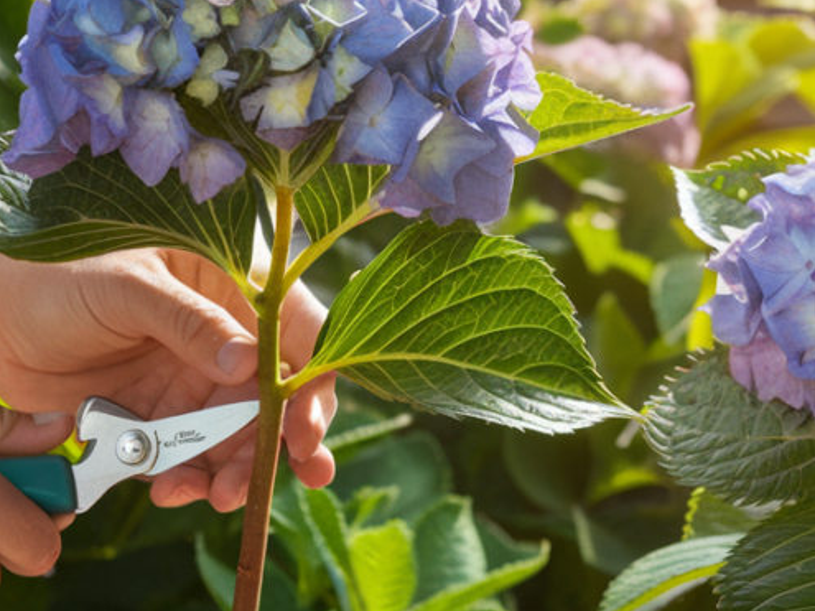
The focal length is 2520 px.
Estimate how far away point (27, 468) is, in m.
0.838
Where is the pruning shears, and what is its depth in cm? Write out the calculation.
Position in the image: (117, 453)
Opposite edges: (12, 483), (256, 407)
Span in pixels = √((256 - 12)² + (483 - 407)²) = 256 px
Real span ≈ 8.4 cm
Distance = focal length × real span / span in pixels = 2520 × 8.4 / 256 = 82.7 cm
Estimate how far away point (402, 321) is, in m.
0.761
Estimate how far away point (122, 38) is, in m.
0.708
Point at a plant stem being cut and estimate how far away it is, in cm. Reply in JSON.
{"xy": [254, 516], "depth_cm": 79.2}
